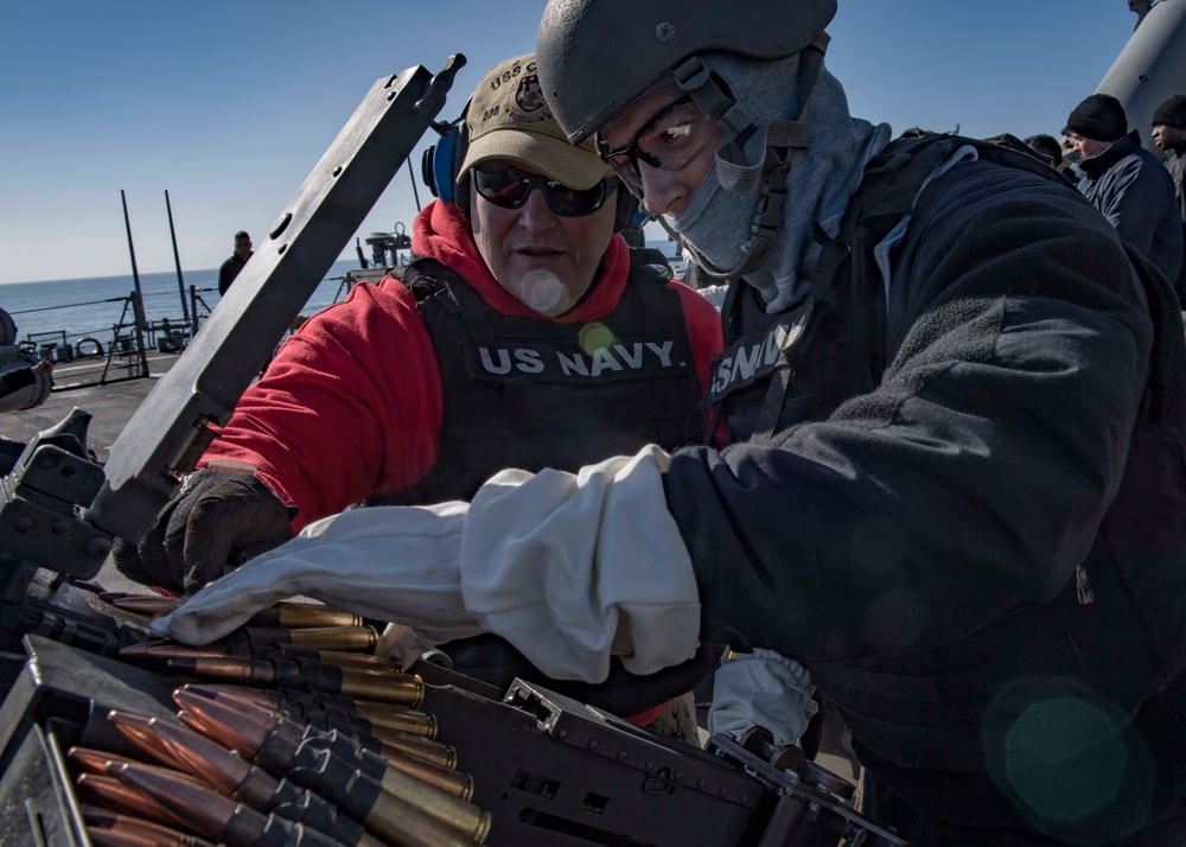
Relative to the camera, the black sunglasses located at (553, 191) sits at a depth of 1323 mm.
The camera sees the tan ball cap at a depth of 1302 mm.
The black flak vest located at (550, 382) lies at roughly 1343 mm from the camera.
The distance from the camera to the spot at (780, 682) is 1155 mm.
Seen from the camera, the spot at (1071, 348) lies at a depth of 747 mm.
